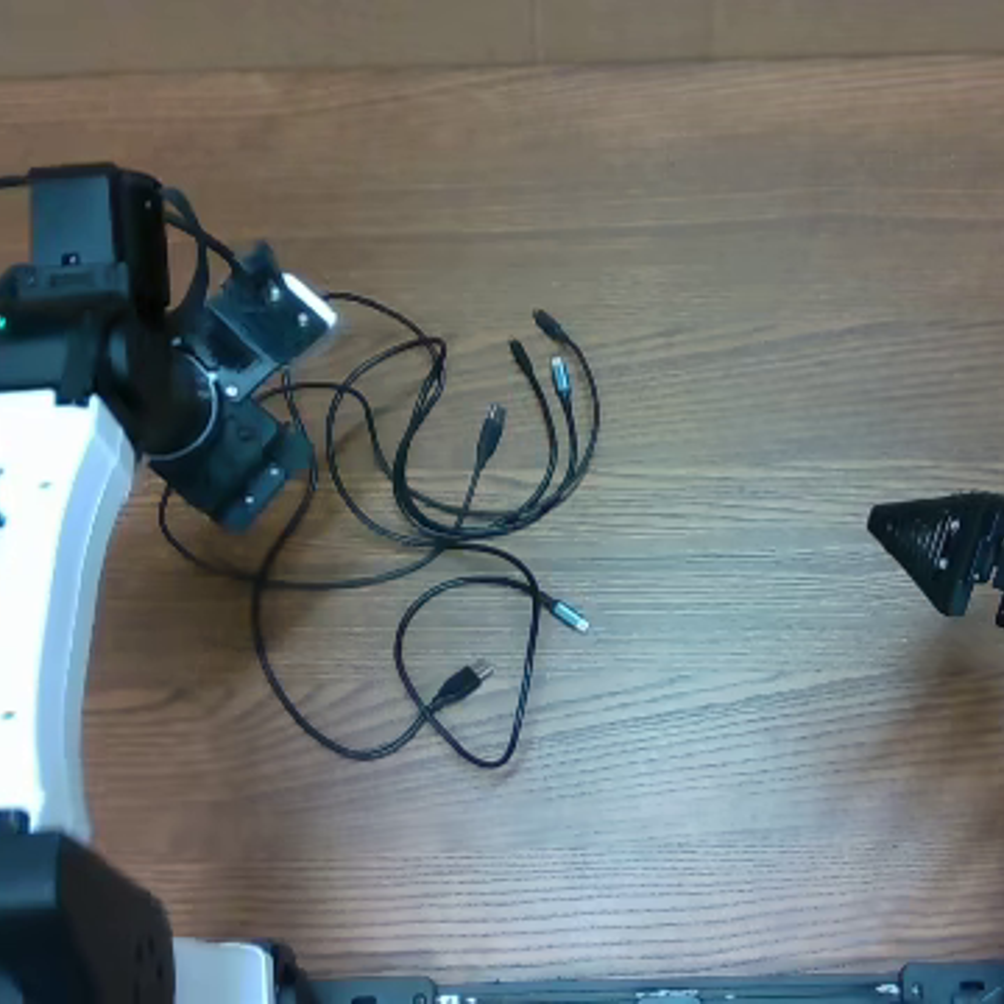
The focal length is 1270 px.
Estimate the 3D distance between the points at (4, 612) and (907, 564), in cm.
45.4
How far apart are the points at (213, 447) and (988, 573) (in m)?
0.416
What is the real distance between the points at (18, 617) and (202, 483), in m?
0.246
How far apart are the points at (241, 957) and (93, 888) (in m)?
0.257
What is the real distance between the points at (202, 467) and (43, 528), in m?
0.224
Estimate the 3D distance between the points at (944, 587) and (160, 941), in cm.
41.1
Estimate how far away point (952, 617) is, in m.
0.664
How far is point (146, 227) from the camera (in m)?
0.598
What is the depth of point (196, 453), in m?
0.678
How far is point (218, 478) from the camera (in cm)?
68.5
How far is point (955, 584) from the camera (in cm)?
65.9
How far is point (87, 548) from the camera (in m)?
0.491
